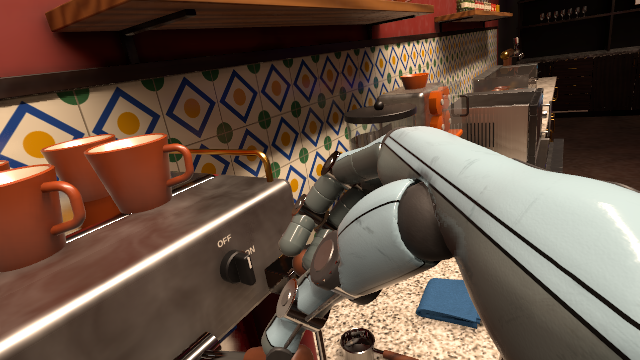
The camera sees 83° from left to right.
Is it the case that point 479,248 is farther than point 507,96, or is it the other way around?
point 507,96

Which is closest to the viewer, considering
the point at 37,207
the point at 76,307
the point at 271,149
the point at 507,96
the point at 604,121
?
the point at 76,307

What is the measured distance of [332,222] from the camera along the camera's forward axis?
0.23m

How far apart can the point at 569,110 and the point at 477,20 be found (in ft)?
12.03

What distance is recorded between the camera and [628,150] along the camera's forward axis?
13.299 ft

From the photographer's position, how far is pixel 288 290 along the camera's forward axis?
0.530 ft

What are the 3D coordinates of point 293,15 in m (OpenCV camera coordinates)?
(-0.062, -0.383, 0.838)

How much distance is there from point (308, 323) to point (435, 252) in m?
0.08

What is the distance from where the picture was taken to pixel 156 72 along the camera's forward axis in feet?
2.35

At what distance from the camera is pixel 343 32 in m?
1.34

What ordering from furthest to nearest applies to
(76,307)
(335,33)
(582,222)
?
(335,33), (76,307), (582,222)

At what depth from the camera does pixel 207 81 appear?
83.2 centimetres

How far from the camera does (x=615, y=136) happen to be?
4.57 m

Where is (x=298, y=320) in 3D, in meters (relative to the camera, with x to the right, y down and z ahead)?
(-0.009, 0.061, 0.156)

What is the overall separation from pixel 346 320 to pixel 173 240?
2.078 ft

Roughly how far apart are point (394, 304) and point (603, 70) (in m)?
6.26

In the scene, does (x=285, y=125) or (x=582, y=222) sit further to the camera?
(x=285, y=125)

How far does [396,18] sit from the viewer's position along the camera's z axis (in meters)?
1.41

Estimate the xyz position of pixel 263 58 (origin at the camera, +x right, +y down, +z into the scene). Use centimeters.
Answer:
(-15.2, -32.7, 96.9)

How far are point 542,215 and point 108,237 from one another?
0.36 metres

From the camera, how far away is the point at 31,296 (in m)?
0.26

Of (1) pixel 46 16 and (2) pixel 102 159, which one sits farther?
(1) pixel 46 16

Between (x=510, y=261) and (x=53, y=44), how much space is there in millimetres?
736
